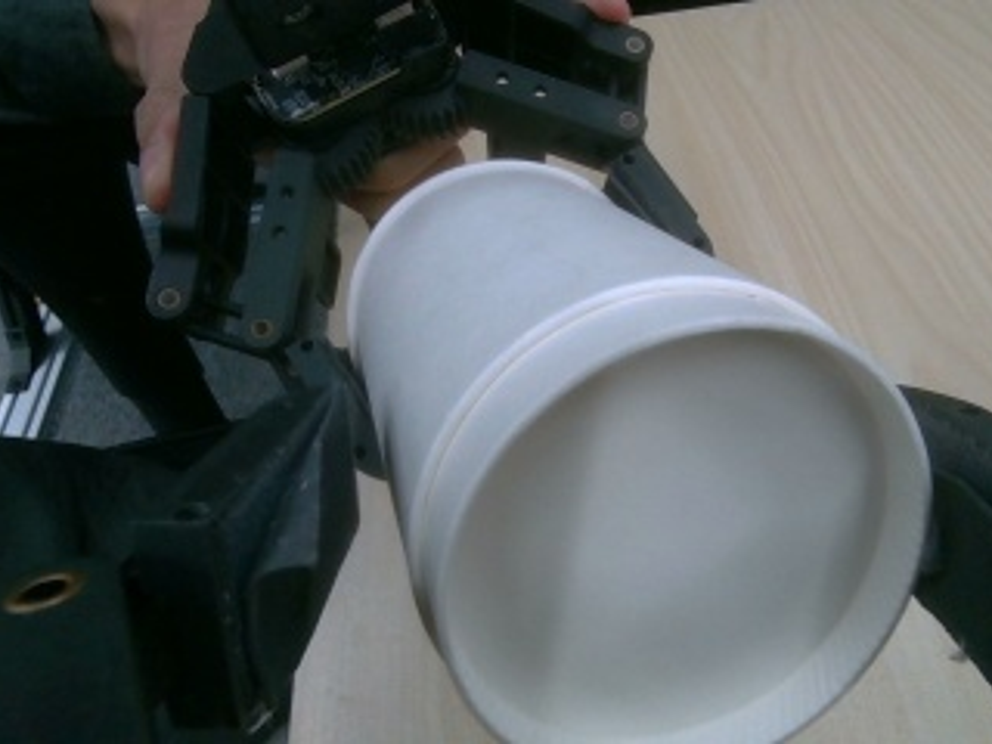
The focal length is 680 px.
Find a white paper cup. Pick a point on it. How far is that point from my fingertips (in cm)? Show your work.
Where the fingertips would meet: pixel (600, 423), depth ≈ 11.2 cm
White paper cup: pixel (655, 460), depth ≈ 7.0 cm
Ahead = object depth - fingertip depth = 7.0 - 11.2 = -4.2 cm
Right of the fingertips ≈ 0.2 cm
Down from the fingertips ≈ 0.1 cm
Distance = sqrt(ahead^2 + right^2 + down^2) = sqrt((-4.2)^2 + 0.2^2 + 0.1^2) = 4.2 cm
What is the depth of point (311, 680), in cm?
22.2
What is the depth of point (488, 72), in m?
0.178
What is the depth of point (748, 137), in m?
0.344
